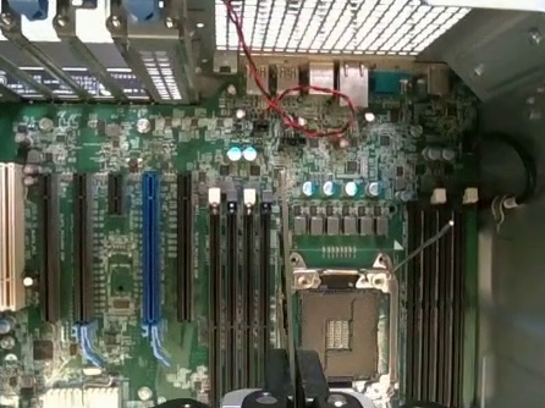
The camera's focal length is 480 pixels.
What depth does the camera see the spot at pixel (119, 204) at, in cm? Its depth is about 28 centimetres.
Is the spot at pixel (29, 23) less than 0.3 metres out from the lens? Yes.
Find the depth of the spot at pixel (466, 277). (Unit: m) The spot at pixel (466, 277) sits about 0.31 metres away.
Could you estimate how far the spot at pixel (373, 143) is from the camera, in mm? Approximately 312 millimetres.
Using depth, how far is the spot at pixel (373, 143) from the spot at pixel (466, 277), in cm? About 11 centimetres, straight-line.
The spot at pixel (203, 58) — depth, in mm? Roughly 273 millimetres.
